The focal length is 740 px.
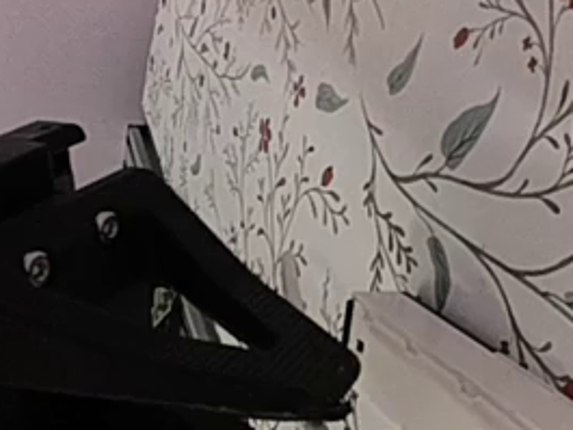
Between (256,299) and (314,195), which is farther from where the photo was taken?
(314,195)

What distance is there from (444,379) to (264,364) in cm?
6.3

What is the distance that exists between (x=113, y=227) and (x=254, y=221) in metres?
0.230

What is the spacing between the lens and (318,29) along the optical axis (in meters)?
0.317

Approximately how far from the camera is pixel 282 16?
362mm

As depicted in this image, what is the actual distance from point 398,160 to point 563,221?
8.5 centimetres

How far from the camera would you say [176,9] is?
596 mm

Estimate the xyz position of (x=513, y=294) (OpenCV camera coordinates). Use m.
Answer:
(0.060, 0.020, 0.188)

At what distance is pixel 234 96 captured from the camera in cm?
42.8

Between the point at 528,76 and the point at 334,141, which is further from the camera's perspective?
the point at 334,141

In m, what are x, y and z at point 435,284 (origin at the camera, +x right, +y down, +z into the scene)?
(0.046, 0.021, 0.223)

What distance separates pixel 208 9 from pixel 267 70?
0.143 metres

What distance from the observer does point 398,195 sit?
0.247 meters

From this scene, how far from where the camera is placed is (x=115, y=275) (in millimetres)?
157

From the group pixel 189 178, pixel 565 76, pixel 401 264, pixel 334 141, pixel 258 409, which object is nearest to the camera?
pixel 258 409

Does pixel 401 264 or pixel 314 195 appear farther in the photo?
pixel 314 195

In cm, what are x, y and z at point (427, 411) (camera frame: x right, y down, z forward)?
(3.5, 4.8, 17.6)

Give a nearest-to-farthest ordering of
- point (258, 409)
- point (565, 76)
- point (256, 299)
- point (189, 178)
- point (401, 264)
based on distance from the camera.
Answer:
point (258, 409) < point (256, 299) < point (565, 76) < point (401, 264) < point (189, 178)

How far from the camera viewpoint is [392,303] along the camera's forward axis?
217 millimetres

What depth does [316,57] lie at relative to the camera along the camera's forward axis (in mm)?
319

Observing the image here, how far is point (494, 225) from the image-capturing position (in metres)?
0.197

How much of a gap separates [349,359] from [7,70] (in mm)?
668

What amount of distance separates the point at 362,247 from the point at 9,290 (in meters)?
0.163
